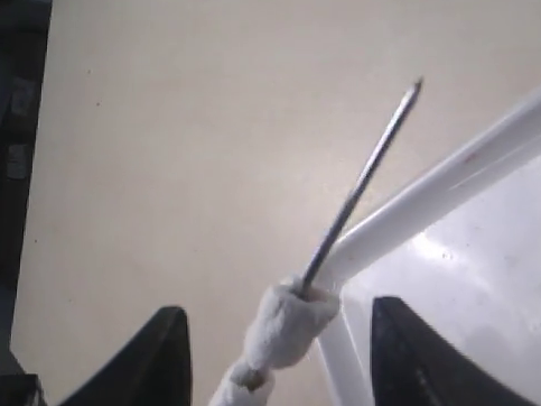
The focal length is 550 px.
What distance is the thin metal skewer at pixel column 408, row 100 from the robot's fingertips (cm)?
Distance is 17.5 cm.
